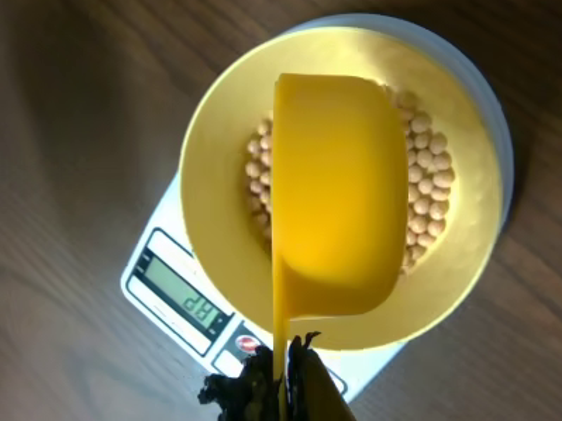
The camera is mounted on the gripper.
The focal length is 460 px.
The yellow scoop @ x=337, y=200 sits 9.9 cm from the camera.
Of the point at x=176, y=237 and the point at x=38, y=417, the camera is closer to the point at x=176, y=237.
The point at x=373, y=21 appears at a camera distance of 20.1 cm.
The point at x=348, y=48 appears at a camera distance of 16.5 cm.
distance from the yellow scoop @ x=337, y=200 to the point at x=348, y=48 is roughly 8.7 cm
